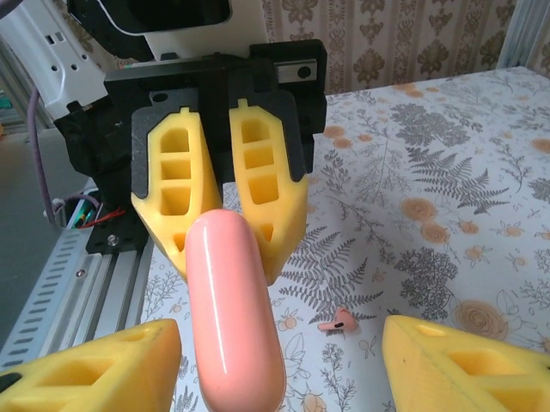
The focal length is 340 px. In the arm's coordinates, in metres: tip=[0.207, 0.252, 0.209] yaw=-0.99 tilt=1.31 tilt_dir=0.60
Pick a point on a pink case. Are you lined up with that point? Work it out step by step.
Pink case: at (237, 348)
Where the gripper would land if it went straight down: (281, 333)
Gap right in the image ≈ -0.010 m
Gap up in the image ≈ -0.008 m
Image right, in the arm's axes = (cos(yaw), sin(yaw)) = (cos(-0.99), sin(-0.99)) = (0.549, -0.836)
Image up, in the arm's axes = (-sin(yaw), cos(yaw)) = (0.836, 0.549)
Move = gap right · image right + gap up · image up = -0.010 · (0.549, -0.836) + (-0.008) · (0.836, 0.549) = (-0.012, 0.004) m
New position = tip + move = (0.207, 0.252) + (-0.012, 0.004) = (0.195, 0.256) m
Length of the move = √((-0.012)² + 0.004²) = 0.013 m
Lined up (within 0.02 m)? 0.013 < 0.02, so yes
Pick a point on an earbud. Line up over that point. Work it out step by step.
Earbud: at (345, 322)
Where the gripper would land if it went straight down: (281, 333)
Gap right in the image ≈ 0.043 m
Gap up in the image ≈ 0.108 m
Image right, in the arm's axes = (cos(yaw), sin(yaw)) = (cos(-0.99), sin(-0.99)) = (0.549, -0.836)
Image up, in the arm's axes = (-sin(yaw), cos(yaw)) = (0.836, 0.549)
Move = gap right · image right + gap up · image up = 0.043 · (0.549, -0.836) + 0.108 · (0.836, 0.549) = (0.114, 0.023) m
New position = tip + move = (0.207, 0.252) + (0.114, 0.023) = (0.321, 0.275) m
Length of the move = √(0.114² + 0.023²) = 0.116 m
Lined up before moving (within 0.02 m)? 0.116 ≥ 0.02, so no
